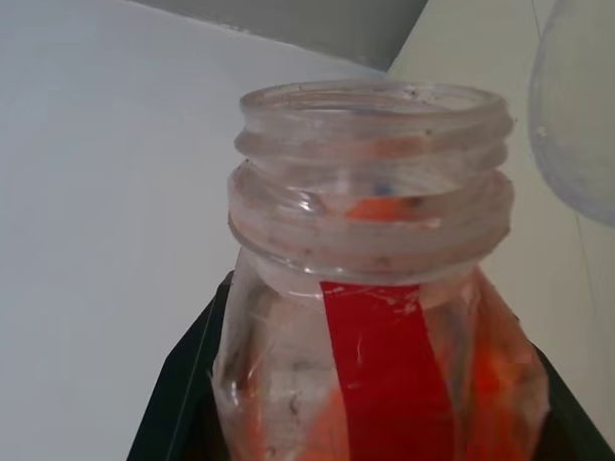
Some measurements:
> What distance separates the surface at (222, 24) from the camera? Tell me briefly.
In camera coordinates, the surface at (222, 24) has a depth of 773 mm.
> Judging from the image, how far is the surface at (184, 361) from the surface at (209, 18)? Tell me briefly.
The surface at (209, 18) lies at a distance from the surface at (184, 361) of about 842 mm.
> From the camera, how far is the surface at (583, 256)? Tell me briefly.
From where the picture was taken, the surface at (583, 256) is about 249 mm away.
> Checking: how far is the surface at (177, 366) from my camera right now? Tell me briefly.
From where the picture was taken, the surface at (177, 366) is about 68 mm away.
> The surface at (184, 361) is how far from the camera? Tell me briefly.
From where the picture was taken, the surface at (184, 361) is about 68 mm away.
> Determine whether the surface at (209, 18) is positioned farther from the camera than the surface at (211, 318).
yes
